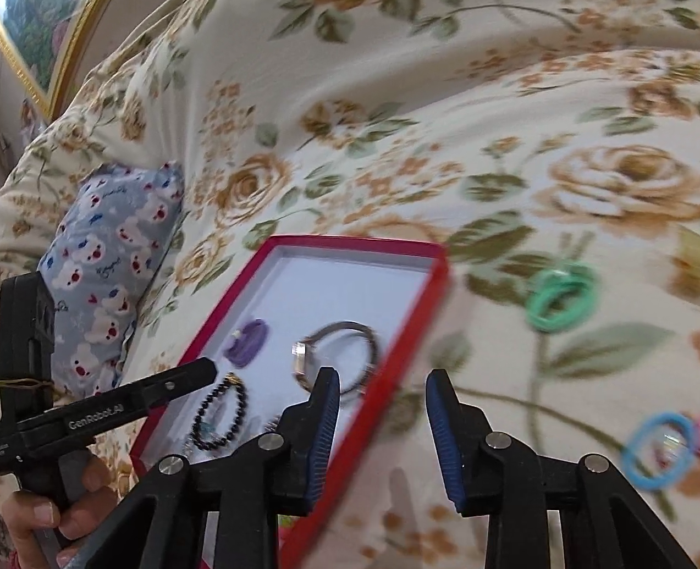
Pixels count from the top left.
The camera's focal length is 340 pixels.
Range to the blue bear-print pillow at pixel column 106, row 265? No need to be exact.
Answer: around 55 centimetres
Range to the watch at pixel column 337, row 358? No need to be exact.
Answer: around 25 centimetres
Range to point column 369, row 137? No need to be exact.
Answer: around 46 centimetres
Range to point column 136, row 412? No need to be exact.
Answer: around 15 centimetres
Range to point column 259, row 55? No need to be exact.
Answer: around 44 centimetres
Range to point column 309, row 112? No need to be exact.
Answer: around 48 centimetres
